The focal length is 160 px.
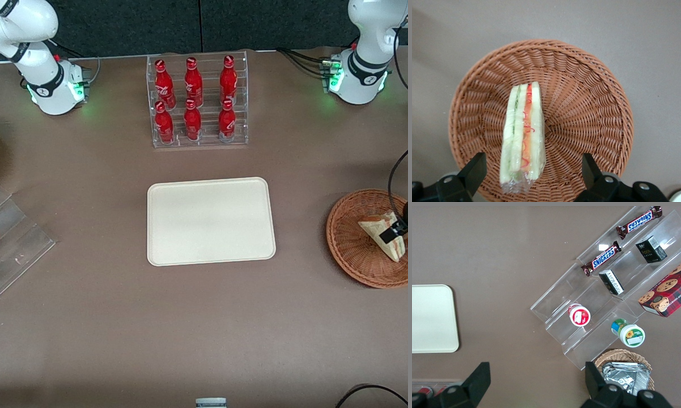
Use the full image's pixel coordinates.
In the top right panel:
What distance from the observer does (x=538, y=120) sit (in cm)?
22.7

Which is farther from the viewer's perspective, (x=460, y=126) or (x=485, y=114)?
(x=485, y=114)

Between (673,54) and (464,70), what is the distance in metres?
0.379

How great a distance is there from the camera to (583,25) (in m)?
0.284

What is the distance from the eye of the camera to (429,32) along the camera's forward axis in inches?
11.70

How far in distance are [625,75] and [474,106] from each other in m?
0.274

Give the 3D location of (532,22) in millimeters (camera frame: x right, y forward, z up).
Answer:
(-28, 287, 143)

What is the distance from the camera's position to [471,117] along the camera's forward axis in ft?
0.934

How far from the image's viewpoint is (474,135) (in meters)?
0.294

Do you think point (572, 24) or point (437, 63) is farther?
point (437, 63)

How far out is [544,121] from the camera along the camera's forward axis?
275mm

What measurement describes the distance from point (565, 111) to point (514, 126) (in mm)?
103

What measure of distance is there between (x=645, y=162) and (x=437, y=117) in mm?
415

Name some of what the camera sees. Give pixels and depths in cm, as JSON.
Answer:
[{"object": "round reddish-brown basket", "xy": [588, 105], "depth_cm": 28.8}, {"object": "sandwich", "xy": [523, 134], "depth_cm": 21.3}]

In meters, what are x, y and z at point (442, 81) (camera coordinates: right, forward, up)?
(-0.200, 0.309, 0.042)

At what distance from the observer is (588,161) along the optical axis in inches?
5.09

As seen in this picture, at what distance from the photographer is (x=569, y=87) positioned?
0.935 ft
